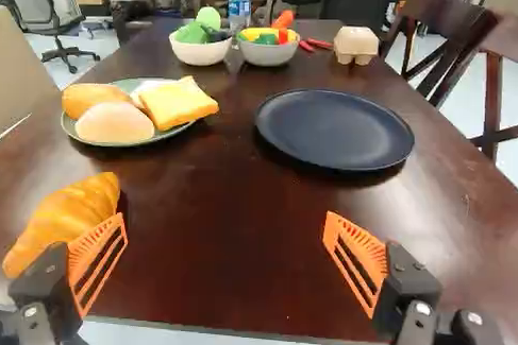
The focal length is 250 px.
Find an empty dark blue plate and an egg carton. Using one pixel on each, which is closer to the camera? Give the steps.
Empty dark blue plate: pixel (335, 128), depth ≈ 44.1 cm
Egg carton: pixel (355, 44), depth ≈ 66.2 cm
Compare the depths: 44.1 < 66.2
Answer: empty dark blue plate
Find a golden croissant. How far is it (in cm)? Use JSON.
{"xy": [63, 220], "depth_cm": 25.2}
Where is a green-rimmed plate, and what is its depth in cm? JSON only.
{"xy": [130, 142], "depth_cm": 39.0}
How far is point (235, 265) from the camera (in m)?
0.258
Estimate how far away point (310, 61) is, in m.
0.717
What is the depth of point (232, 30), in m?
0.748
